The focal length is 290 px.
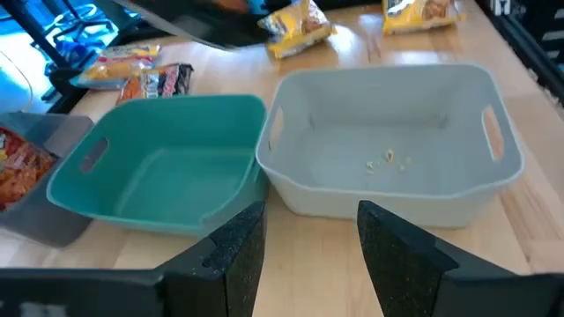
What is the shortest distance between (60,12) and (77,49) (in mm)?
910

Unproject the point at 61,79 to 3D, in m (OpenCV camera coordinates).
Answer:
(-0.438, -0.161, 0.554)

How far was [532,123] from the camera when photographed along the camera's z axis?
1.008 ft

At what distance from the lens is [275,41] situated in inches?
18.50

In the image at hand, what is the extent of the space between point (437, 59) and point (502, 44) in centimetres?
9.3

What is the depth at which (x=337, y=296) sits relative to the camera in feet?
0.780

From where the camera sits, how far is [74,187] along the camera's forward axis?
11.20 inches

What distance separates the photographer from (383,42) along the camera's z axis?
0.457 metres

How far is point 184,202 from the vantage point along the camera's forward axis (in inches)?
12.97

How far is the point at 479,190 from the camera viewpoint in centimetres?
19.4

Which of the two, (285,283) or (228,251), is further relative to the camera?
(285,283)

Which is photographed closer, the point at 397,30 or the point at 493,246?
the point at 493,246

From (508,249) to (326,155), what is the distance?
0.610 feet

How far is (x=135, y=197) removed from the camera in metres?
0.347

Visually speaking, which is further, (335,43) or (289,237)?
(335,43)

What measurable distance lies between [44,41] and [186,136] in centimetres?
309.4

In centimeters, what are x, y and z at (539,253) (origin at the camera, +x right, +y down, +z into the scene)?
(20.6, 7.4, 22.8)

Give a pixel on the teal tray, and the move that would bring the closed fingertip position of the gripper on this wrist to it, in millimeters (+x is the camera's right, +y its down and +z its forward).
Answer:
(163, 177), offset (-163, 1, 250)
